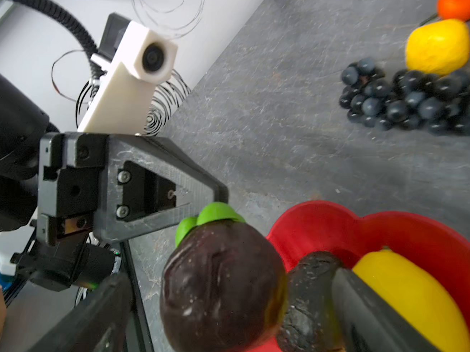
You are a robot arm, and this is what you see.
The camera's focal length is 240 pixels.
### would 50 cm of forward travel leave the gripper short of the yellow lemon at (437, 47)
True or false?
False

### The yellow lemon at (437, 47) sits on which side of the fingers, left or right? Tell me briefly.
The yellow lemon at (437, 47) is positioned to the gripper's right.

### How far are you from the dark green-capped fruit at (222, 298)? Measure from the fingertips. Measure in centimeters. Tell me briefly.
The distance from the fingertips to the dark green-capped fruit at (222, 298) is 0.6 cm.

